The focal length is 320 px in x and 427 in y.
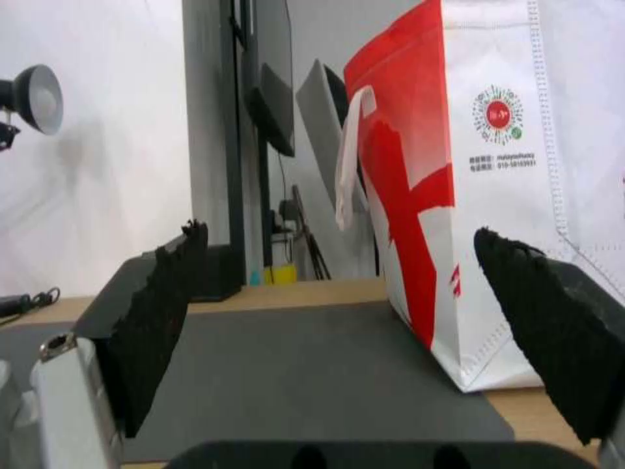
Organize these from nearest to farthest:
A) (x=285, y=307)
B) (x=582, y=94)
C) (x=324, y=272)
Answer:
(x=582, y=94) → (x=285, y=307) → (x=324, y=272)

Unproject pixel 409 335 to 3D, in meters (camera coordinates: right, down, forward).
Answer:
(0.129, 0.102, 0.424)

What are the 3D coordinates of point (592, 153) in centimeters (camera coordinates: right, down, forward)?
(24.4, -5.3, 27.4)

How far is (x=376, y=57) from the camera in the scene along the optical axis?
1.145 ft

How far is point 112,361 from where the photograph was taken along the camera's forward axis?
0.242ft

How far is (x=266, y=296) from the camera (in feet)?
2.40

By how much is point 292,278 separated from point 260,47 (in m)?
0.55

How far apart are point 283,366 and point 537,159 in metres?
0.30

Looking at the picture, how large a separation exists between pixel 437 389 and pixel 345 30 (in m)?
3.04

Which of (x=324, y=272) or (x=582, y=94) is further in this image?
(x=324, y=272)

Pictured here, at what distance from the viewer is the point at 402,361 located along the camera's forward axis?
35.4 centimetres

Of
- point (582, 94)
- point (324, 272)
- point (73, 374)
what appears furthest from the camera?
point (324, 272)

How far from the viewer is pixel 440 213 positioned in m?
0.29

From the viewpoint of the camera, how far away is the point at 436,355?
1.005 feet

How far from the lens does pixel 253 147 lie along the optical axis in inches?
52.60

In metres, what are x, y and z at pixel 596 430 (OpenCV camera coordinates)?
(0.070, 0.036, 0.078)

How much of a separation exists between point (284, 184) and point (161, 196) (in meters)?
2.17

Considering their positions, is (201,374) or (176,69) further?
(176,69)

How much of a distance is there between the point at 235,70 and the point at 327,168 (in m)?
1.10

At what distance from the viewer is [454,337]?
0.938 ft

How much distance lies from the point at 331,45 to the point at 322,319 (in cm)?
279.2

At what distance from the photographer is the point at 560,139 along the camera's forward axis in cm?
27.9

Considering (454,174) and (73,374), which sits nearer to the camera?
(73,374)
